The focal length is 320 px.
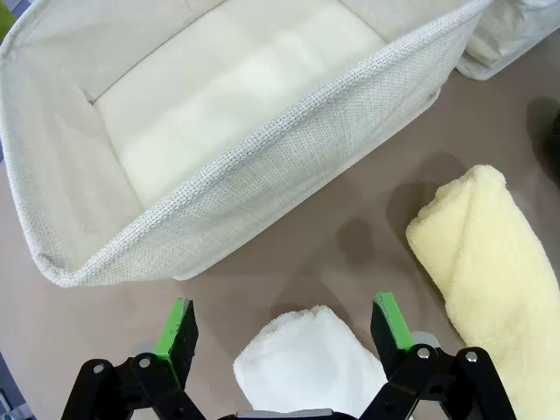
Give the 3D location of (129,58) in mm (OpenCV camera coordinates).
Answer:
(-150, -156, 266)

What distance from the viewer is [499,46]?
7.47 inches

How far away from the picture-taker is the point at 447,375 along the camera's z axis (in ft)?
0.279

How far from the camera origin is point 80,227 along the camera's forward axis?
165mm

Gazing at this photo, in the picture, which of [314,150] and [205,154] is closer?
[314,150]

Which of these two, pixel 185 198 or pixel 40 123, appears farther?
pixel 40 123

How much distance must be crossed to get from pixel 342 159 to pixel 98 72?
0.811 feet

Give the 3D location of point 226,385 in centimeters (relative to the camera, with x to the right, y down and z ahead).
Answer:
(-4.4, 14.1, 23.5)

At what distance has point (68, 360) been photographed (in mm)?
256

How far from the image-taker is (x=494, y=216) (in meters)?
0.161

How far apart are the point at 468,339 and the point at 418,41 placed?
7.36 inches

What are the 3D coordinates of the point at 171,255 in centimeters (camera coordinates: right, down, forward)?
(-5.8, 2.2, 16.5)

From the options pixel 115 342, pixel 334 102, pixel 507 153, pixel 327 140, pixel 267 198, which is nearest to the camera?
pixel 334 102

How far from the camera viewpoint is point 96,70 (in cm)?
25.1

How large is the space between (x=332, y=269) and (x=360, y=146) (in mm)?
94

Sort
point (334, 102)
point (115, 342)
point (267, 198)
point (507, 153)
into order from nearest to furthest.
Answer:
point (334, 102)
point (267, 198)
point (507, 153)
point (115, 342)

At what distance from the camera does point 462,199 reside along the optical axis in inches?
6.66

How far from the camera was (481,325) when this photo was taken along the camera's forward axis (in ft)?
0.551

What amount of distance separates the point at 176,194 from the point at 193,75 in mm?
200

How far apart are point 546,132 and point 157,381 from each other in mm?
348

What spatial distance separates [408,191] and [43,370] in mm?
420

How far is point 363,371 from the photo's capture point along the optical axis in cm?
16.3

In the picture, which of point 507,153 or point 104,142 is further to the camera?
point 104,142
